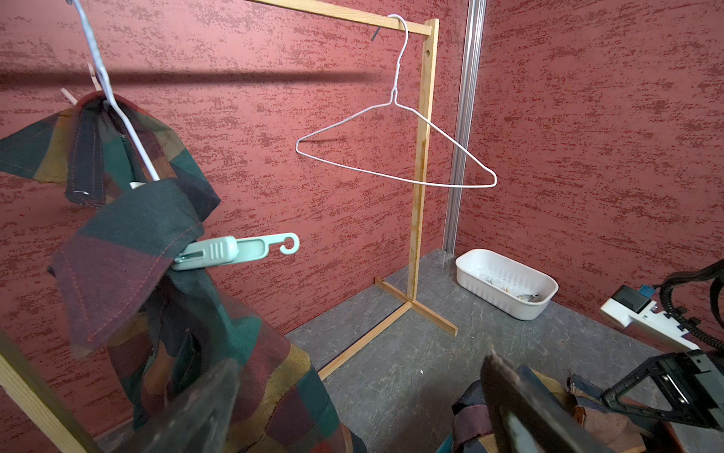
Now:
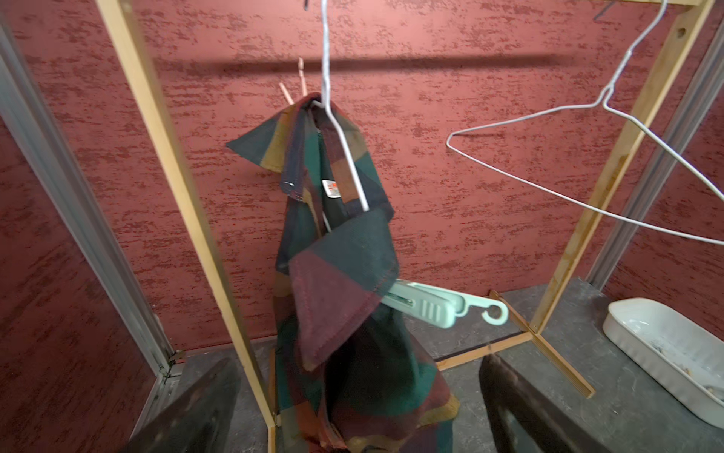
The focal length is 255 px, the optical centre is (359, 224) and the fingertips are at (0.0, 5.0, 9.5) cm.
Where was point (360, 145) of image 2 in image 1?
[176, 144]
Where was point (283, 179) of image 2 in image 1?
[70, 187]
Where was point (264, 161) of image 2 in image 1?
[40, 173]
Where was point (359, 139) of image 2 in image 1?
[174, 139]
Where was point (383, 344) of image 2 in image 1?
[199, 313]
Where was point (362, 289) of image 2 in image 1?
[147, 255]
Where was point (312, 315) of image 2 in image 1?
[86, 302]
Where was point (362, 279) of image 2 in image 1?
[145, 246]
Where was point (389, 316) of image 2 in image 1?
[196, 281]
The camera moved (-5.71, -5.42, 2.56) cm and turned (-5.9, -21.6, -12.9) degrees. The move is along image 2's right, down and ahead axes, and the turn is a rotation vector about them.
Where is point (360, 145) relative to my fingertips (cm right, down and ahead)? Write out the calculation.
Same point in image 1: (176, 144)
Lens distortion: small
Corrected for the turn = (176, 144) rotated by (5.9, 21.6, 12.9) degrees = (311, 104)
Shift in x = 311 - 360 = -49 px
Pixels from centre = 311 - 359 = -48 px
Depth = (focal length * move right - pixels from centre * move ahead) / shift = (255 * (-5.71) - (-48) * 2.56) / (-49) = (-1456.05 - (-122.88)) / (-49) = -1333.17 / (-49) = 27.2 cm
Right of the camera ≈ 0.1 cm
Down from the camera ≈ -7.9 cm
Offset = (right, down, depth) - fingertips = (0.1, -7.9, 27.2) - (0.0, 5.0, 9.5) = (0.1, -12.9, 17.7) cm
Between the fingers? no
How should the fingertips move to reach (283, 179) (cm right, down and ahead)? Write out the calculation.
Same point in image 1: (70, 187)
Lens distortion: small
Corrected for the turn = (70, 187) rotated by (5.9, 21.6, 12.9) degrees = (238, 133)
Shift in y = 133 - 179 = -46 px
Pixels from centre = 133 - 224 = -91 px
Depth = (focal length * move down - pixels from centre * move ahead) / shift = (255 * (-5.42) - (-91) * 2.56) / (-46) = (-1382.1 - (-232.96)) / (-46) = -1149.14 / (-46) = 25.0 cm
Right of the camera ≈ -7.5 cm
Down from the camera ≈ -4.2 cm
Offset = (right, down, depth) - fingertips = (-7.5, -4.2, 25.0) - (0.0, 5.0, 9.5) = (-7.5, -9.2, 15.5) cm
Between the fingers? no
